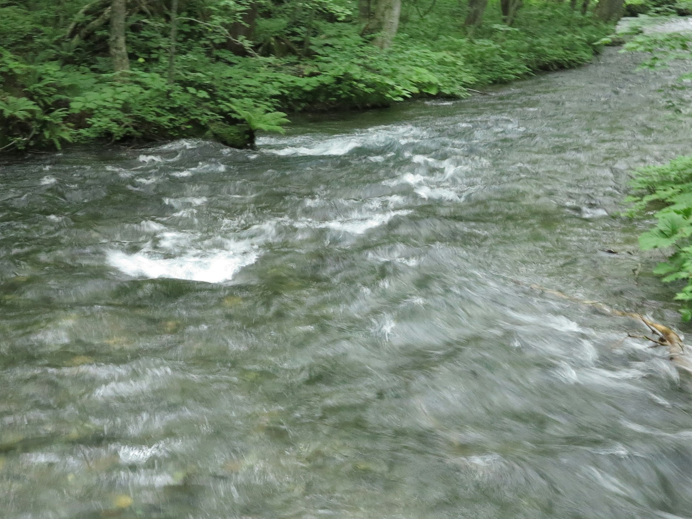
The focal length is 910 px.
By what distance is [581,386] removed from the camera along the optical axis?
6593 mm

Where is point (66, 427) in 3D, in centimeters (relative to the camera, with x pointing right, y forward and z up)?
(-180, 578, -108)

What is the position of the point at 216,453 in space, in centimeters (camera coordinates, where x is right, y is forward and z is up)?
(-80, 552, -120)

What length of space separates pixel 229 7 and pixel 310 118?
292cm

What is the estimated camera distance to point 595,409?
20.4ft

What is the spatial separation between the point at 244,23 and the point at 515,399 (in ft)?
47.8

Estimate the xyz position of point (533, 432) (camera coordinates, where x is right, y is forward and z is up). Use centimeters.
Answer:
(124, 591, -114)

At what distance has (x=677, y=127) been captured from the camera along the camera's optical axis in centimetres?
1658

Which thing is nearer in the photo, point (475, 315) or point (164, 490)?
point (164, 490)

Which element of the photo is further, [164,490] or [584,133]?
[584,133]

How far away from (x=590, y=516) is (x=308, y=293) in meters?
3.98

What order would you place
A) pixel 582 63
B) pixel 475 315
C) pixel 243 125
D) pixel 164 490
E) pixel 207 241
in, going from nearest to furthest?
pixel 164 490
pixel 475 315
pixel 207 241
pixel 243 125
pixel 582 63

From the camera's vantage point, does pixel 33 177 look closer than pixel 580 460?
No

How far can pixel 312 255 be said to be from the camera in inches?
371

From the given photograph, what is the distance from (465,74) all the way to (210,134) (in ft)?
28.0

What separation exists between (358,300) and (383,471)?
297cm

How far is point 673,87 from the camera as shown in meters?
14.0

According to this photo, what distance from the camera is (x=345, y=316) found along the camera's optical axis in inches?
307

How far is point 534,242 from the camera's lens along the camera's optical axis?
10081 millimetres

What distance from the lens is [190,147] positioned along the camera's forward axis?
14.9 m

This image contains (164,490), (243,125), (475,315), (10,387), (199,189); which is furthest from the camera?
(243,125)

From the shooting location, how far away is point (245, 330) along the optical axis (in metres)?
7.47

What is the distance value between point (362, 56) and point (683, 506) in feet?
52.7
